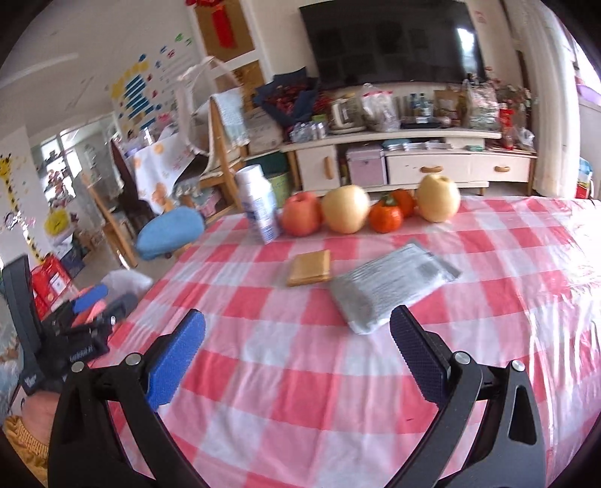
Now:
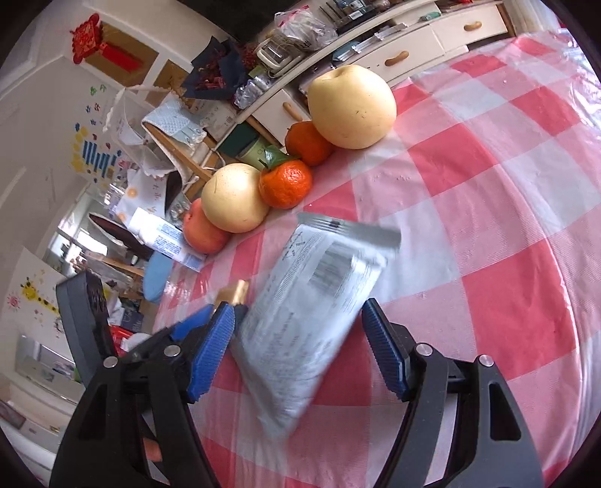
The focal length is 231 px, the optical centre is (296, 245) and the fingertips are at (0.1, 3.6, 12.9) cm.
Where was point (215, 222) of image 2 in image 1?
[329, 214]
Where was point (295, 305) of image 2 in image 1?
[406, 273]
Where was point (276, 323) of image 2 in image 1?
[390, 276]
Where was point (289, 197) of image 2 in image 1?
[390, 226]
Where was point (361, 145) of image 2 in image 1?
[433, 220]
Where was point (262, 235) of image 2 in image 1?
[356, 240]
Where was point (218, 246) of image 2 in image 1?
[308, 232]
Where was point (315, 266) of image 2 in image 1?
[420, 263]
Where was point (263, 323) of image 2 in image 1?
[379, 274]
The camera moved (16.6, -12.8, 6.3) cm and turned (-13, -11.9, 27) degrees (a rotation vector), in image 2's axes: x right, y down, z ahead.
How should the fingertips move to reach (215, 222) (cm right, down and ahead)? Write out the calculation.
Match in image 1: (329, 214)
Lens distortion: small
Corrected for the turn = (329, 214) rotated by (13, 11.9, -27) degrees = (349, 132)
Disparity in x = 349 - 215 = 134 px
Pixels from centre = 349 - 296 = 53 px
Depth = (focal length · move right - pixels from centre · move ahead) / disparity = (231 · 16.6 - 53 · 6.3) / 134 = (3834.6 - 333.9) / 134 = 3500.7 / 134 = 26.1 cm
Right of the camera ≈ -9.7 cm
Down from the camera ≈ -2.7 cm
Offset = (right, down, depth) - fingertips = (-9.7, -2.7, 26.1) - (0.1, 3.6, 12.9) = (-9.8, -6.3, 13.2) cm
Between the fingers? no
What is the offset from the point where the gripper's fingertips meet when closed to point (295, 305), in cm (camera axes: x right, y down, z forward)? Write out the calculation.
Match in image 1: (406, 273)
Lens distortion: too large to triangulate
Depth by eye ≈ 13.5 cm
Right of the camera = (x - centre x) · depth / focal length = (295 - 296) · 13.5 / 231 = -0.1 cm
Down from the camera = (y - centre y) · depth / focal length = (305 - 245) · 13.5 / 231 = 3.5 cm
Offset = (right, down, depth) - fingertips = (-0.1, 3.5, 13.5) - (0.1, 3.6, 12.9) = (-0.2, -0.1, 0.6) cm
Between the fingers? maybe
